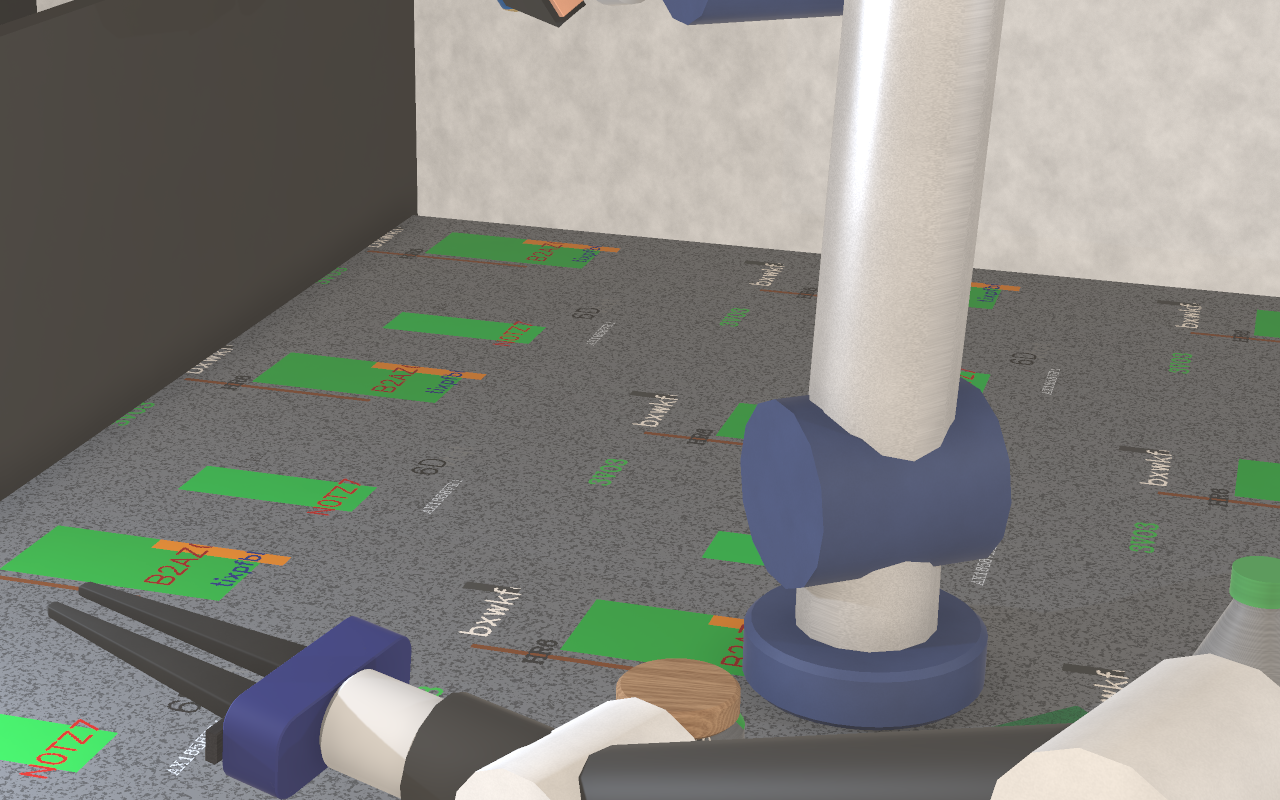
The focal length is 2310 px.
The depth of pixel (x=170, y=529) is 1.50 meters.
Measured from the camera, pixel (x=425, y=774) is 0.92 meters away.
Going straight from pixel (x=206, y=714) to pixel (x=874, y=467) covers 0.39 meters.
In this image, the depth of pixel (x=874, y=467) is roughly 1.22 meters.
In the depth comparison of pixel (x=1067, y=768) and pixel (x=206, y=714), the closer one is pixel (x=1067, y=768).
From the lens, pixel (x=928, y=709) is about 1.26 meters away.
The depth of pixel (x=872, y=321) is 1.20 meters.
